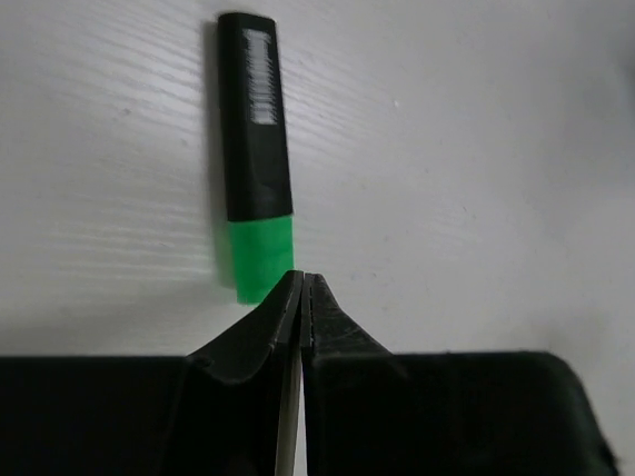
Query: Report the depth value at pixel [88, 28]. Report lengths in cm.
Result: It's roughly 13.4 cm from the lens.
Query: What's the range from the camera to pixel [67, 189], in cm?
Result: I'd estimate 13.7 cm.
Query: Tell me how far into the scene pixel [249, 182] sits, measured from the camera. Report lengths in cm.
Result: Close to 15.7 cm.
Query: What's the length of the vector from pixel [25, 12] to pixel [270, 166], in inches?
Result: Straight line: 3.4 in.
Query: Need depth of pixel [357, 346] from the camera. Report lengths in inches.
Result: About 3.2 in.
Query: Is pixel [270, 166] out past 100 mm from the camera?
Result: yes
